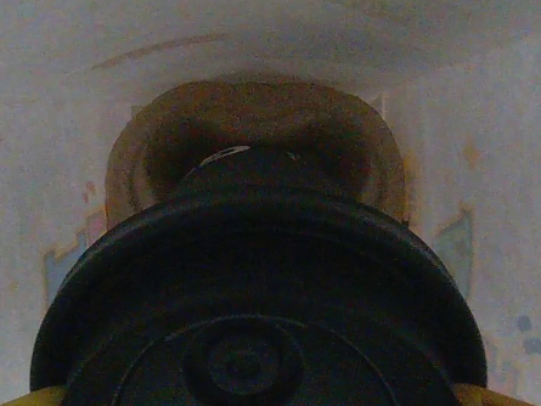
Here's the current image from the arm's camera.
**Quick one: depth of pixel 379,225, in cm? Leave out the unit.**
8.1

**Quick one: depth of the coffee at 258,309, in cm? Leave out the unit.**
6.9

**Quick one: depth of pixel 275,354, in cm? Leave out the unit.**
7.5

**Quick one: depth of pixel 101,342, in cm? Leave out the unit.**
7.2

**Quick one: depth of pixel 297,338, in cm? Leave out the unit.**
7.3

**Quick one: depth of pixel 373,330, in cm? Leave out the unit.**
7.1

